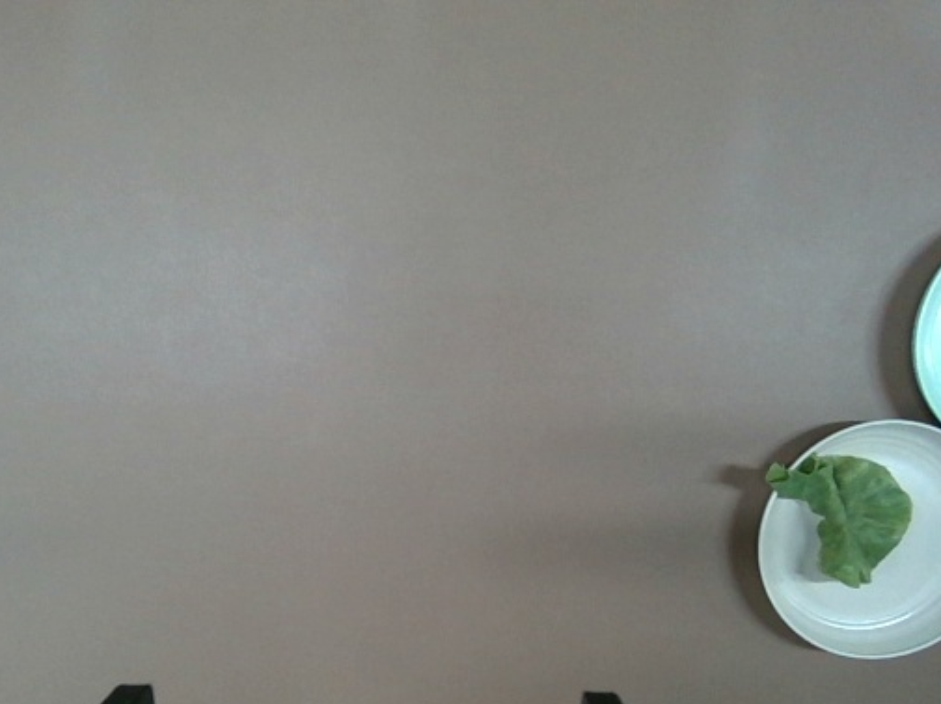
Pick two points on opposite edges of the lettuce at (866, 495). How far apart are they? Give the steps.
Physical size ≈ 7.0 cm
Endpoints: (818, 525), (894, 478)
Size in the image = √((894 - 818)² + (525 - 478)²) = 89 px
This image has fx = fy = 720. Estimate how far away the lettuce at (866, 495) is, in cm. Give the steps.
Depth = focal length · physical size / size in the image = 720 · 7.0 / 89 = 56.6 cm
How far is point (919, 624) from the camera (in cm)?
59.9
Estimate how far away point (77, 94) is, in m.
0.570
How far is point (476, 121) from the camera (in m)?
0.566
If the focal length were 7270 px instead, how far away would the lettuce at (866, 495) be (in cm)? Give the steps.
Depth = focal length · physical size / size in the image = 7270 · 7.0 / 89 = 571.8 cm
